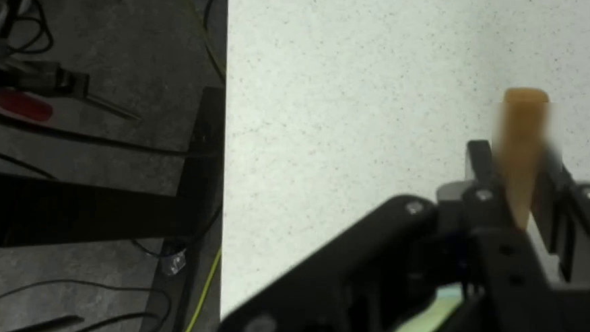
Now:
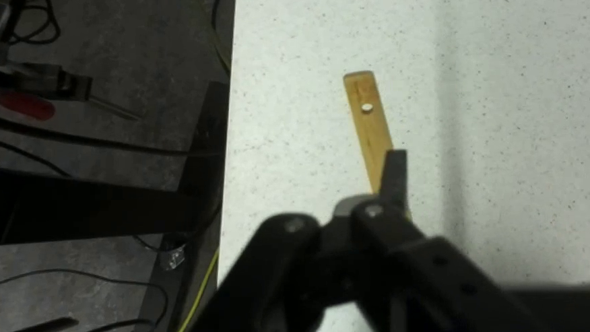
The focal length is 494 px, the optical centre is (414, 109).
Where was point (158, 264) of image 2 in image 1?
[160, 270]
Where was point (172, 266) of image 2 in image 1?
[173, 271]
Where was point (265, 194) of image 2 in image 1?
[265, 174]
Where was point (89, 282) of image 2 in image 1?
[90, 292]
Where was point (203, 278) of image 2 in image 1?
[205, 282]
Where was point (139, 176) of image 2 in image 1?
[137, 184]
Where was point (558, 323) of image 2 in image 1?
on the gripper
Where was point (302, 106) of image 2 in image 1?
[297, 89]
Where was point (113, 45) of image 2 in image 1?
[106, 55]
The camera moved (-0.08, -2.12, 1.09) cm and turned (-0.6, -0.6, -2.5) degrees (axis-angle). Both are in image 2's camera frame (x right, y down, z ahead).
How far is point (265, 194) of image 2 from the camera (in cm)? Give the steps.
Match in image 1: (265, 174)
Lens distortion: small
Without the rotation = (265, 174) rotated by (0.6, 0.6, 2.5) degrees = (268, 162)
Parallax in y = 162 - 194 = -32 px
Pixels from centre = 162 - 109 = 53 px
Depth = (focal length · move down - pixels from centre · move ahead) / parallax = (494 · (-2.12) - 53 · 1.09) / (-32) = (-1047.28 - 57.77) / (-32) = -1105.05 / (-32) = 34.5 cm
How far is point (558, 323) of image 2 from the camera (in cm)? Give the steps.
Match in image 1: it moves with the camera, so can't triangulate
Depth by eye ≈ 8.6 cm
